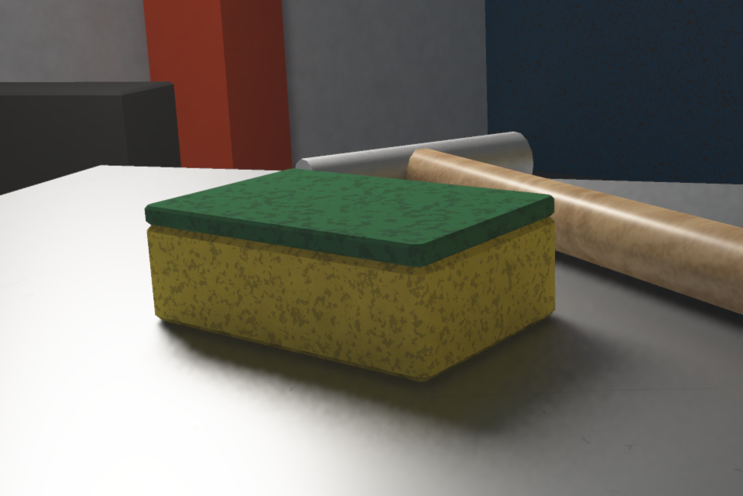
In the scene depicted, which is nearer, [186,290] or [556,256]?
[186,290]

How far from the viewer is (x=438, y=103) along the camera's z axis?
13.419ft

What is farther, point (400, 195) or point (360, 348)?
point (400, 195)

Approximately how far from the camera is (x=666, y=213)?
0.356 meters

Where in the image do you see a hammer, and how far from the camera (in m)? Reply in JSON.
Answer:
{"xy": [579, 214], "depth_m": 0.384}

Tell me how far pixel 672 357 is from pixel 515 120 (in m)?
3.965

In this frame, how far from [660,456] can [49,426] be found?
5.77 inches

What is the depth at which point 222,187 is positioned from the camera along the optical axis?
14.52 inches

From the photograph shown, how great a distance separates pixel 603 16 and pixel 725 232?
3.668 metres

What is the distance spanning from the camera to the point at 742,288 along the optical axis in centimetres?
31.6

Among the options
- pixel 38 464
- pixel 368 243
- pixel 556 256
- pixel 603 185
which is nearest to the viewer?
pixel 38 464

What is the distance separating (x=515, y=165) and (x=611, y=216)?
0.148 m

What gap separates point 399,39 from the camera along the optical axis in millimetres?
3899

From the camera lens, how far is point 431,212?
31.8 centimetres

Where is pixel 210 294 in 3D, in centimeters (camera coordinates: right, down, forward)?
(-4.9, 1.4, 33.6)

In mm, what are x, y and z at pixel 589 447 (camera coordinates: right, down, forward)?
(49, 45, 250)

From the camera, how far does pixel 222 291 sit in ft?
1.089

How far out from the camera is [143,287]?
0.394m
